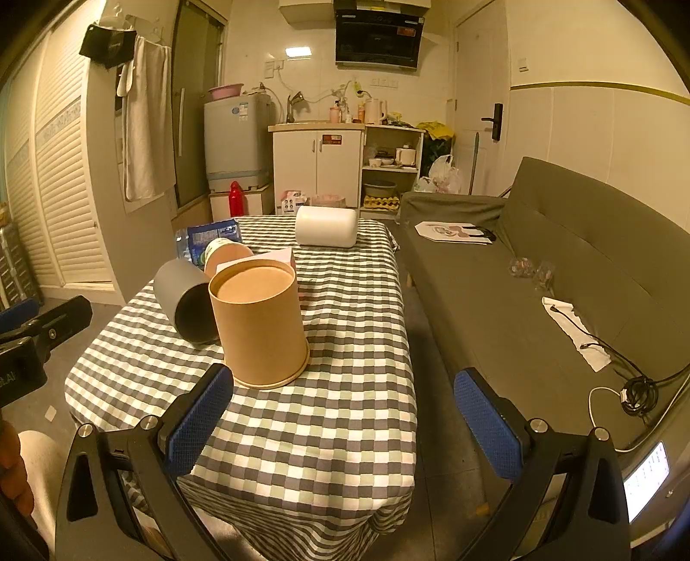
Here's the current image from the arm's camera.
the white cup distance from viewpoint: 433mm
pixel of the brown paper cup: <258, 324>
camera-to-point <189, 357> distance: 235mm
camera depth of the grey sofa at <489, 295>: 712mm
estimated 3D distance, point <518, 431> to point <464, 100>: 2369mm
